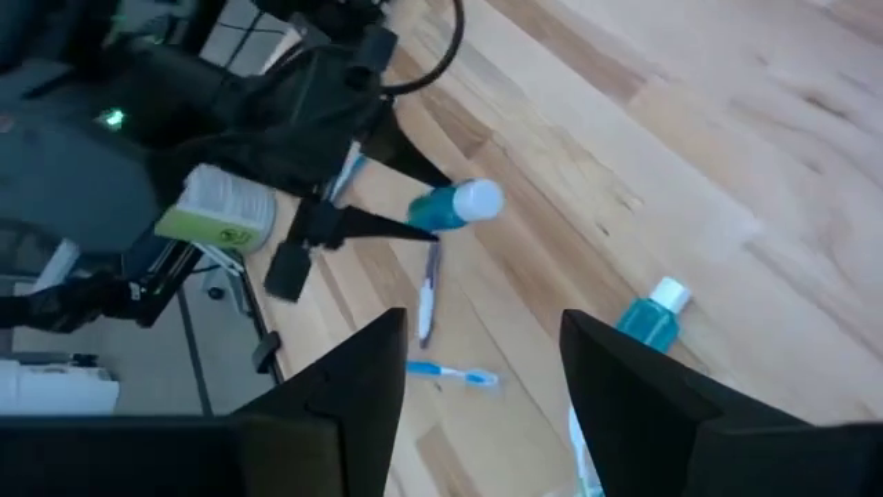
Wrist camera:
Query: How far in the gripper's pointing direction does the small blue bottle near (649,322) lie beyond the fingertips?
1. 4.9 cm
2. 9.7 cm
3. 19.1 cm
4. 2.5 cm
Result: 3
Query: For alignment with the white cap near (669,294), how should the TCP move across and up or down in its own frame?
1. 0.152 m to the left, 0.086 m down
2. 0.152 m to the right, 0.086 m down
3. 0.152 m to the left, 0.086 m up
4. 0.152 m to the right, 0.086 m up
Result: 2
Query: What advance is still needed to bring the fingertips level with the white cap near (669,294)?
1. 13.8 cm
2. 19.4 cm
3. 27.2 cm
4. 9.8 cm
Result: 2
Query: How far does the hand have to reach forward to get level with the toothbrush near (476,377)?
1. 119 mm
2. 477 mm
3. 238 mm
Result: 3
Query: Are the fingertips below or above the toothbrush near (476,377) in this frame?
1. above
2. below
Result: 1
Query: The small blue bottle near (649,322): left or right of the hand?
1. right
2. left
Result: 1
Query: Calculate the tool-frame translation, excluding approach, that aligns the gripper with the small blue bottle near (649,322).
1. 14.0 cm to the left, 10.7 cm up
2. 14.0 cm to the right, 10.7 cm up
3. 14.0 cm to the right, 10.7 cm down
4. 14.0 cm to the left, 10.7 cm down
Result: 3
